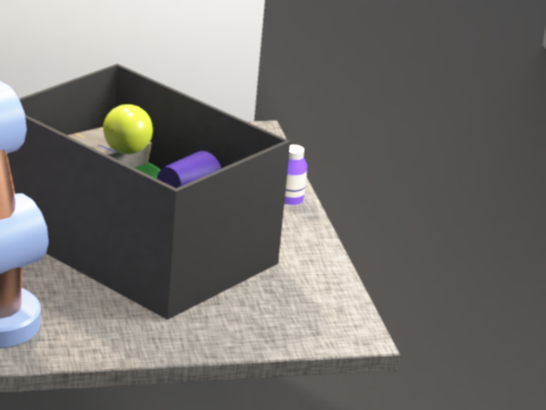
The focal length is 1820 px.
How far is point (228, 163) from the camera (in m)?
2.931
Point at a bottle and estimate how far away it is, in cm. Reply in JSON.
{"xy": [295, 176], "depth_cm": 309.3}
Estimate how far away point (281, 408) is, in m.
3.725
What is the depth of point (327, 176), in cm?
467.6
